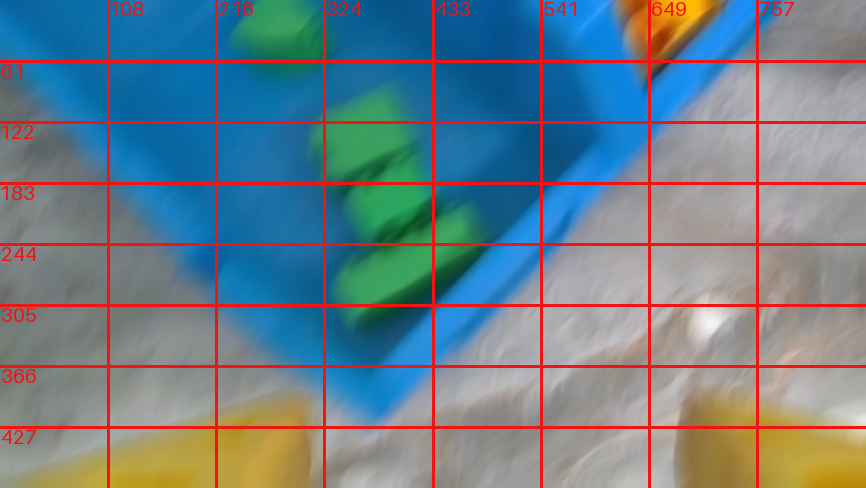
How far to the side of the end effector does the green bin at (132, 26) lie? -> Looks like 0.17 m to the left.
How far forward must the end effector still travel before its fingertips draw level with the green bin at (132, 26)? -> It's 0.25 m.
